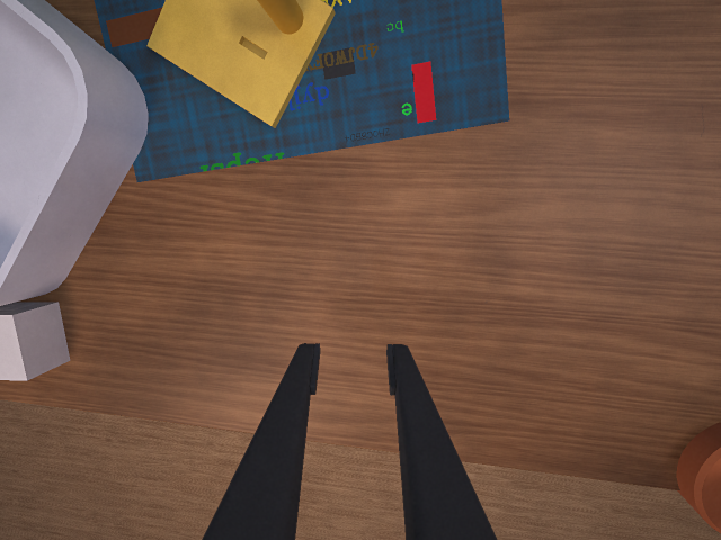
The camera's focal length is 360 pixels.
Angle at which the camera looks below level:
77 deg
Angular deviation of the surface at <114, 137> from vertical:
0 deg
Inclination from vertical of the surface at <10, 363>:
90 deg
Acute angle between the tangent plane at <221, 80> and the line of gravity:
90 deg
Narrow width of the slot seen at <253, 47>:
0.2 inches
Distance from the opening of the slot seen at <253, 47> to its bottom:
0.2 inches
